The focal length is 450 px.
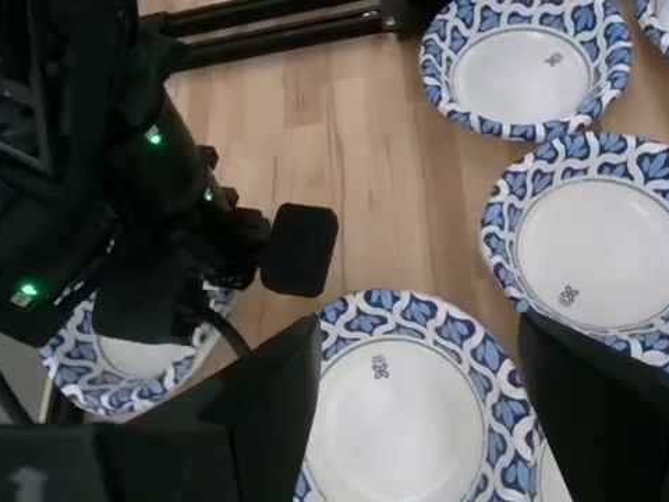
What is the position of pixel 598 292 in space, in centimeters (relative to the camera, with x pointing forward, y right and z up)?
(34.0, 21.0, -3.3)

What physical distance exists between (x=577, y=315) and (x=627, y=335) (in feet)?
0.136

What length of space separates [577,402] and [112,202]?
214 mm

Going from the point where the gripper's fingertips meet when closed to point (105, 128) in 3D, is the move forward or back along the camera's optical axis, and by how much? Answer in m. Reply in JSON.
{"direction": "forward", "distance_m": 0.078}

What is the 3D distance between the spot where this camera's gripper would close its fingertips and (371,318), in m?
0.241

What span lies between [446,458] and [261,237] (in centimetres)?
20.6

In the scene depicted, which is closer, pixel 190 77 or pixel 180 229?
pixel 180 229

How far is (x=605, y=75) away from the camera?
0.377 m

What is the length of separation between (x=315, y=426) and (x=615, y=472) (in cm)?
30.6

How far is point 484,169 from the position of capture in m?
0.405

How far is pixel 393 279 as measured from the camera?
39.1cm

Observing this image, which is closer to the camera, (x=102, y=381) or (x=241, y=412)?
(x=241, y=412)

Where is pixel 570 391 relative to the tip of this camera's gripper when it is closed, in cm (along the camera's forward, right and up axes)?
(-3.1, 2.3, -0.5)

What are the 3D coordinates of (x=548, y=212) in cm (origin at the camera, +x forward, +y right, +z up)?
(37.0, 18.3, 3.3)

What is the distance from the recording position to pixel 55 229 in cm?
19.5

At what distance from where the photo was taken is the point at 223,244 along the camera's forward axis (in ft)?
0.964

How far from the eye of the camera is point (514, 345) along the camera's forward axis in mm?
344

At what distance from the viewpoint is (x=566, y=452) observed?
8.0 centimetres

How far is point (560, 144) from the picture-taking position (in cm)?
35.3

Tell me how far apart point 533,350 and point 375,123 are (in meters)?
0.392

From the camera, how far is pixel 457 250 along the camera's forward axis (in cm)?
38.5

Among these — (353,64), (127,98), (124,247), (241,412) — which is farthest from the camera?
(353,64)

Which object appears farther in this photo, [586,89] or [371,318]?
[586,89]

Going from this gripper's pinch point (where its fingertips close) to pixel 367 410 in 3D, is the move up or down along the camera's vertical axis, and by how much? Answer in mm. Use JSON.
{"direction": "down", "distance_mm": 104}

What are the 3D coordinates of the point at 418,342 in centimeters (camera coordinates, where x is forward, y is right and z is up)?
(34.2, 6.5, -7.0)

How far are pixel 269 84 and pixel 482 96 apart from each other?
23.3cm

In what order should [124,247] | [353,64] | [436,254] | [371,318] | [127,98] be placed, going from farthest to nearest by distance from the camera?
[353,64]
[436,254]
[371,318]
[124,247]
[127,98]
